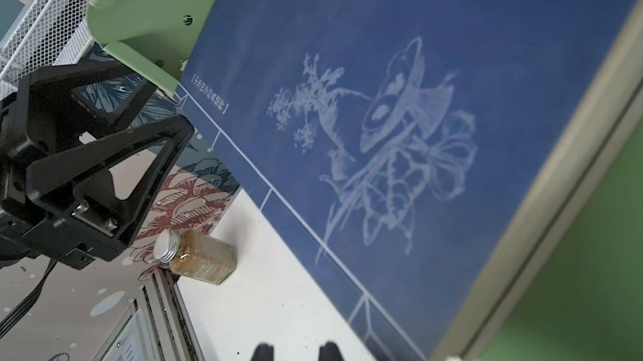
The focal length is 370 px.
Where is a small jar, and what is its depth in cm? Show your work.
Location: (196, 254)
Edge pixels: (154, 243), (235, 265)
Span in the image = sqrt((235 - 154)^2 + (265 - 243)^2) = 84 px
Actual span: about 12.3 cm
Distance = focal length * actual span / span in the image = 370 * 12.3 / 84 = 54.2 cm
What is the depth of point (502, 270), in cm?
7.5
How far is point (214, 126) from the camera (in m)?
0.17
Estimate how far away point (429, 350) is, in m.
0.08
